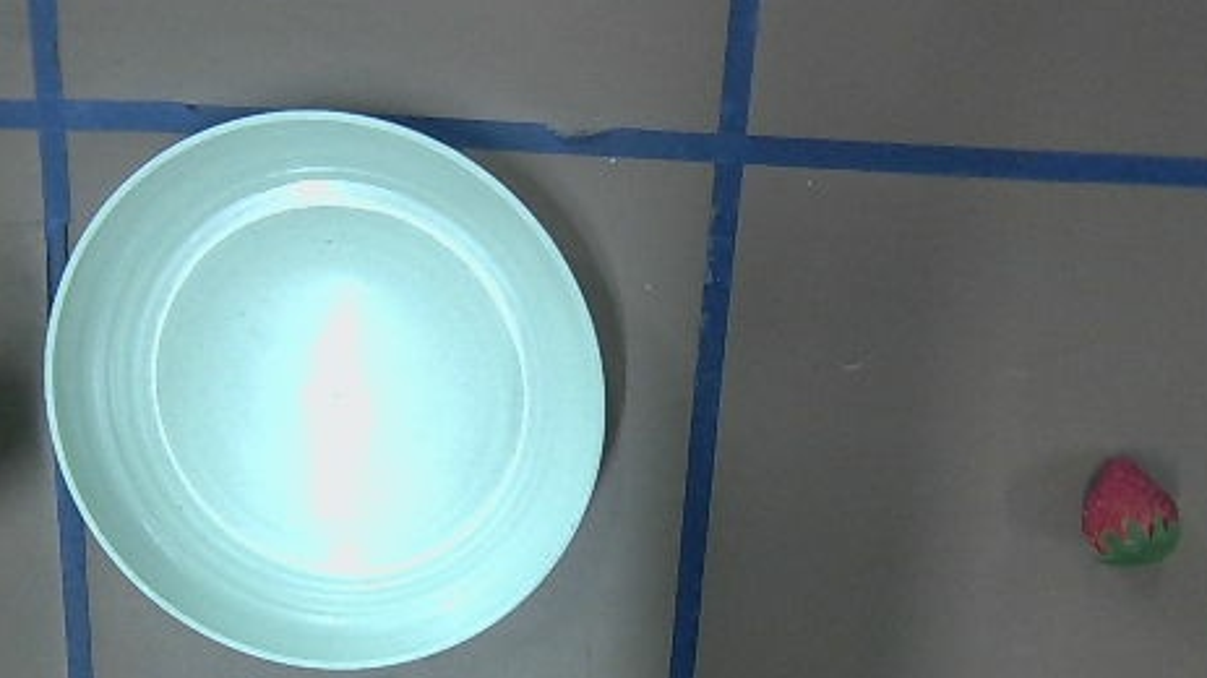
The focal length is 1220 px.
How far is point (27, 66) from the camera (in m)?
0.425
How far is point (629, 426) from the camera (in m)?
0.452
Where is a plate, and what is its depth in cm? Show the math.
Pixel: (324, 400)
Edges: (45, 391), (603, 391)
Size in pixels = 603 - 45 = 558 px
Actual size ≈ 19.8 cm
Depth = focal length * actual size / size in pixels = 1220 * 19.8 / 558 = 43.3 cm
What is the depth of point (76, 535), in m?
0.474
